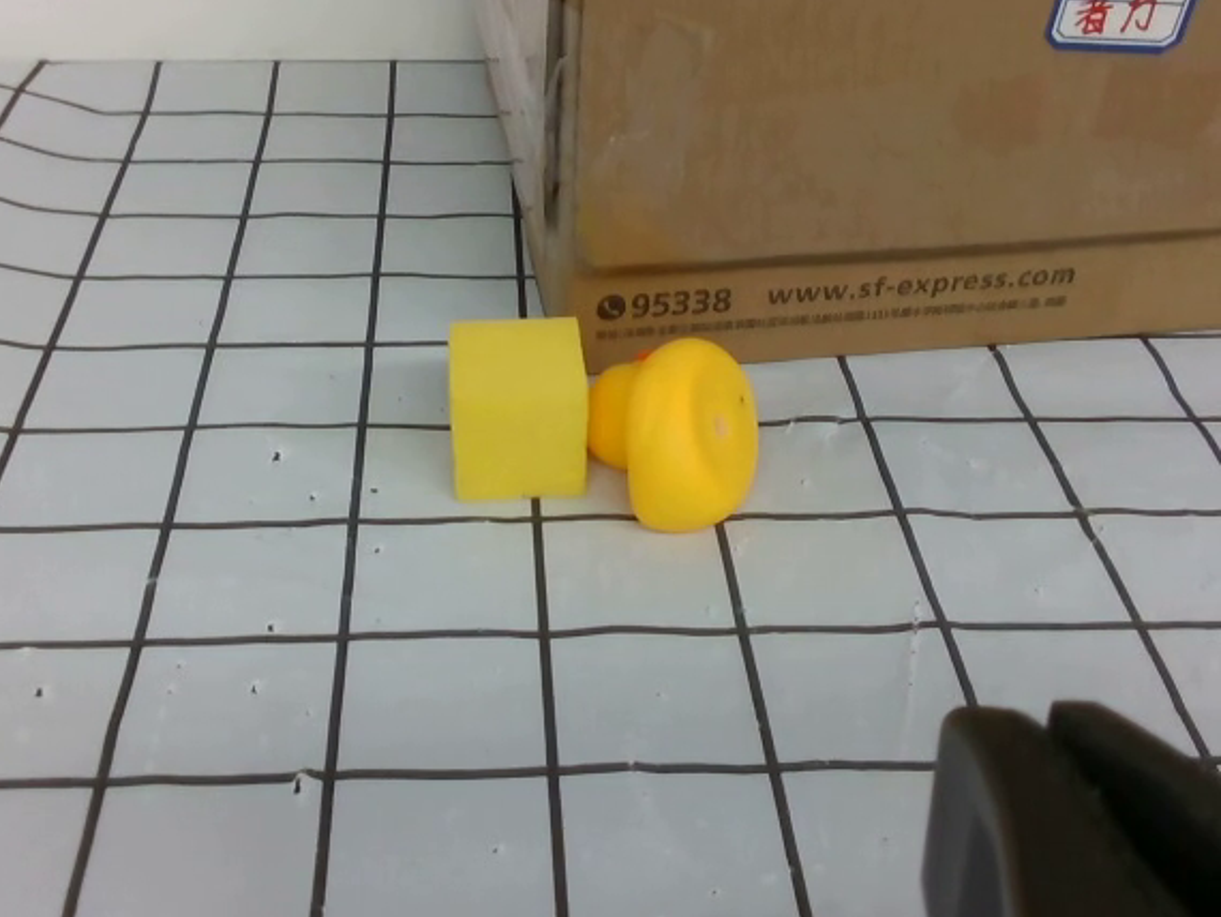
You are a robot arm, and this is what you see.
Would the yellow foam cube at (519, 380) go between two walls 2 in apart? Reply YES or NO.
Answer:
YES
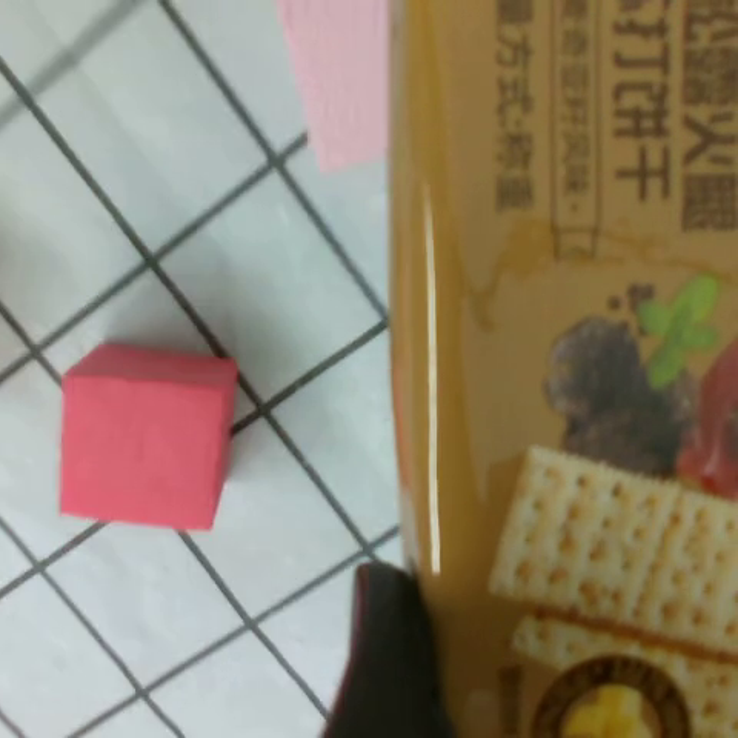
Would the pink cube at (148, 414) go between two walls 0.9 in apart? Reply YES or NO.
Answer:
NO
